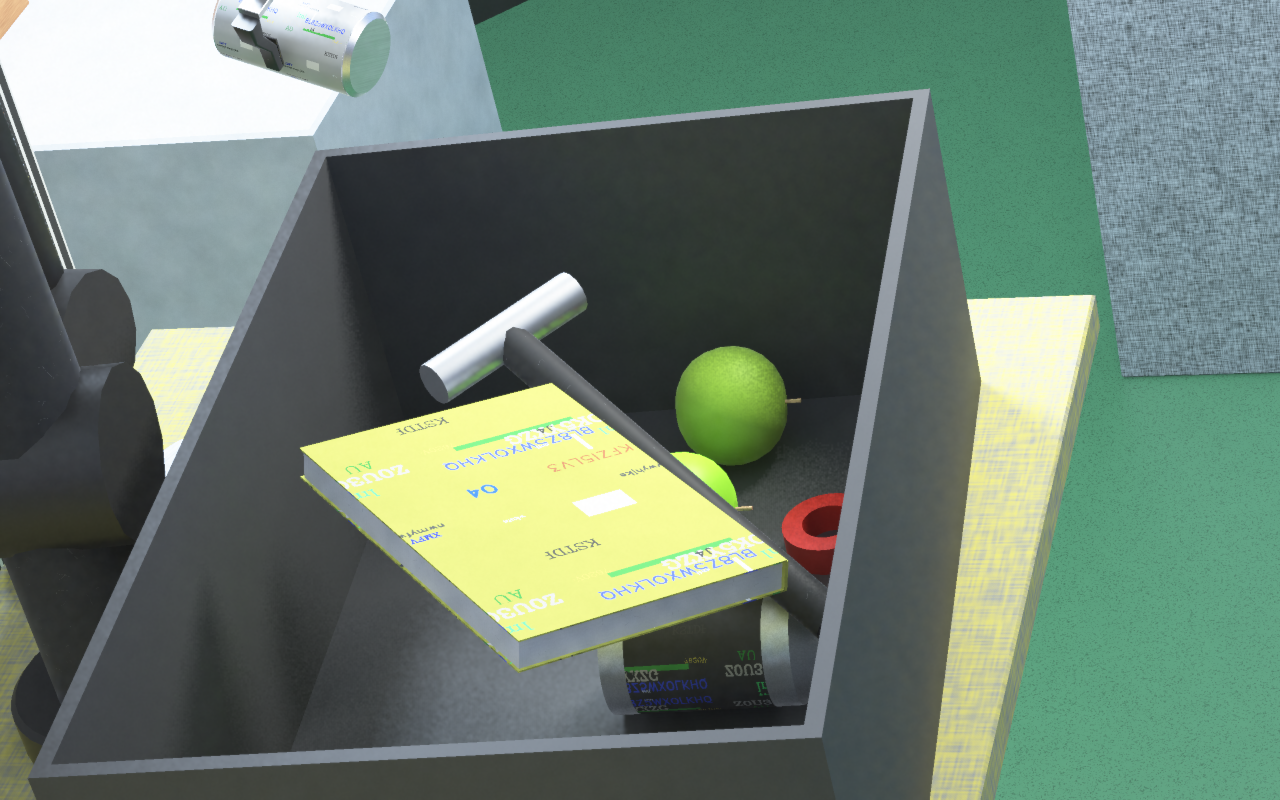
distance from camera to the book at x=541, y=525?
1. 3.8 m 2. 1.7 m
2.

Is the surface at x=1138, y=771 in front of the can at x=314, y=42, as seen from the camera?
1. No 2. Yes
1.

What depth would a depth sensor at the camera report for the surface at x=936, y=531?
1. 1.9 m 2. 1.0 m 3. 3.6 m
1.

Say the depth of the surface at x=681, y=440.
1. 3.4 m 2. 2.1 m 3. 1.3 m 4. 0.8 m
2.

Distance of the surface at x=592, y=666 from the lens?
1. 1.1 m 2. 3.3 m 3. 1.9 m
3.

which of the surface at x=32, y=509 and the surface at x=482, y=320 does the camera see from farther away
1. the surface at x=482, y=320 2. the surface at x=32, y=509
1.

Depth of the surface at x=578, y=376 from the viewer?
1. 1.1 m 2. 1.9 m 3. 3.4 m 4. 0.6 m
2.

